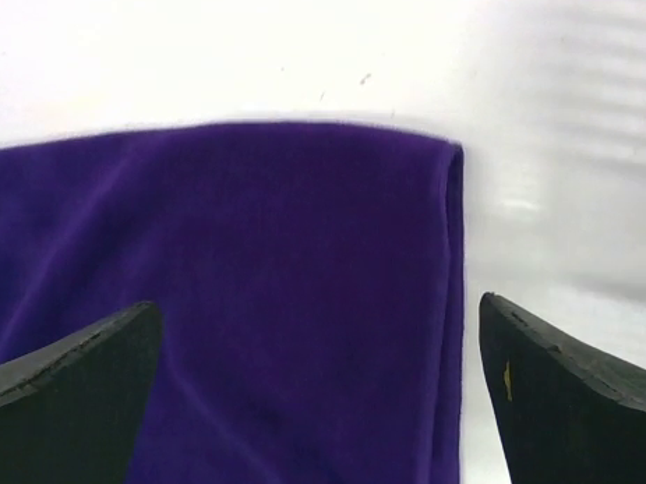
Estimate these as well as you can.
**Question:** How far does the spot at (451,81) lie from the point of view of this shot? Give it in centimeters.
**Answer:** 22.1

**Question:** Tell me the distance between the camera and the spot at (413,208). Give it in centimeters.
**Answer:** 22.4

**Question:** Measured from the camera, is the spot at (398,49) farther than the spot at (63,176)? (yes/no)
**Answer:** No

**Question:** At what distance from the camera does the spot at (208,427) appear? Give it in centimeters.
**Answer:** 25.5

**Question:** how far is it the spot at (32,304) to the spot at (413,208)
Give it in centimeters.
**Answer:** 19.5

